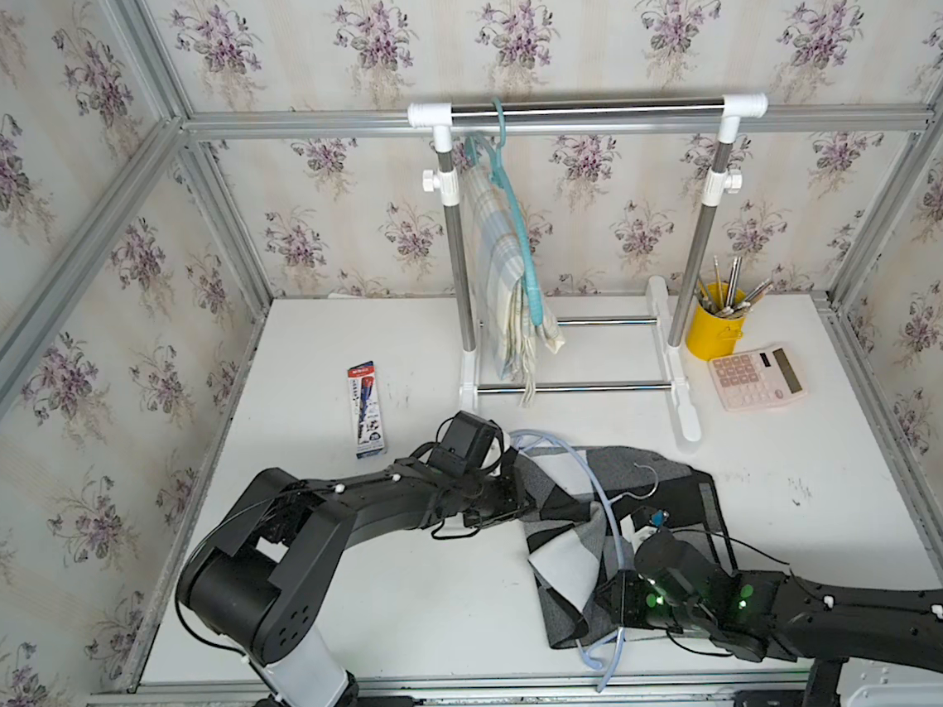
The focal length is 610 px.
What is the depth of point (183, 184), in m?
1.00
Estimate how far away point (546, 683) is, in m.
0.81
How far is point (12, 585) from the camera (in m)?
0.67
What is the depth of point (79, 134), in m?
0.78
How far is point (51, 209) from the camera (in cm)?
72.6
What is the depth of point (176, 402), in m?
0.97
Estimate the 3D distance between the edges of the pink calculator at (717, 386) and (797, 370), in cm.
14.2
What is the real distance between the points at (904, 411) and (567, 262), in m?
0.68
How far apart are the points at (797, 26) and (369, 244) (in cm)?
81.4
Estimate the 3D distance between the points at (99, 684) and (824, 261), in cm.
138.1
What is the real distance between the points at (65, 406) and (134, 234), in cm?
27.1
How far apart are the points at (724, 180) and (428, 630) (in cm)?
77.9
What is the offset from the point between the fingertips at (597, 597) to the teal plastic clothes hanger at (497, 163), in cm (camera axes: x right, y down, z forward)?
-13.6, -58.5, -3.8
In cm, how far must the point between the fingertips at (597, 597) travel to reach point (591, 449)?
24.0
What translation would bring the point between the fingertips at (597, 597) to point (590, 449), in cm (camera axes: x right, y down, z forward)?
0.6, -17.8, 16.1
